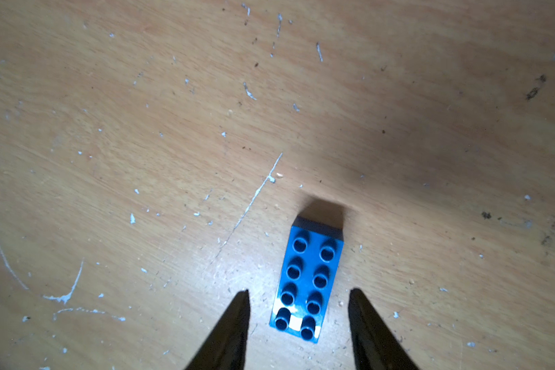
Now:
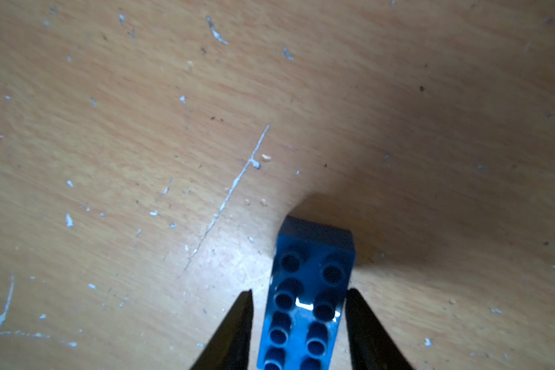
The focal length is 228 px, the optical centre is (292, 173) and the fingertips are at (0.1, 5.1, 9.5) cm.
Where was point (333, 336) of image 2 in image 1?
[326, 300]
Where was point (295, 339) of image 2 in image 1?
[299, 303]
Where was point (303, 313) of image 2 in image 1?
[305, 283]
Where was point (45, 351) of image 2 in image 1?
[99, 325]
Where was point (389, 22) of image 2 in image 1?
[361, 90]
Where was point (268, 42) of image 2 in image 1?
[283, 99]
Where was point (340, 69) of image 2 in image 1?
[330, 117]
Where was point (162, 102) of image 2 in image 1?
[209, 136]
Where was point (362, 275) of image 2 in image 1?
[346, 262]
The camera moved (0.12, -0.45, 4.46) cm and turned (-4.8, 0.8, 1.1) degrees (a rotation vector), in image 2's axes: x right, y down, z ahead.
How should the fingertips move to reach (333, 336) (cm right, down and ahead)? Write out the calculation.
Same point in image 1: (326, 300)
Lens distortion: small
With the camera's turn undone = (326, 300) rotated by (4.8, -0.8, -1.1) degrees = (324, 275)
Disparity in y = 275 - 336 = -61 px
Pixels from centre = 275 - 173 = 102 px
Depth = (focal length · move down - pixels from centre · move ahead) / disparity = (228 · (-0.45) - 102 · 4.46) / (-61) = (-102.6 - 454.92) / (-61) = -557.52 / (-61) = 9.1 cm
Right of the camera ≈ 1.6 cm
Down from the camera ≈ 6.1 cm
From the fingertips = (right, down, depth) - fingertips = (1.6, 6.1, 9.1) - (0.1, 5.1, 9.5) = (1.5, 1.0, -0.4) cm
Between the fingers? yes
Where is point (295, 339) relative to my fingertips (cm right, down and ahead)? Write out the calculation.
Same point in image 1: (299, 303)
Lens distortion: small
With the camera's turn undone = (299, 303) rotated by (4.8, -0.8, -1.1) degrees = (298, 279)
Disparity in y = 279 - 339 = -60 px
Pixels from centre = 279 - 173 = 106 px
Depth = (focal length · move down - pixels from centre · move ahead) / disparity = (228 · (-0.45) - 106 · 4.46) / (-60) = (-102.6 - 472.76) / (-60) = -575.36 / (-60) = 9.6 cm
Right of the camera ≈ 0.1 cm
Down from the camera ≈ 6.6 cm
From the fingertips = (right, down, depth) - fingertips = (0.1, 6.6, 9.6) - (0.1, 5.1, 9.5) = (0.0, 1.5, 0.1) cm
Between the fingers? maybe
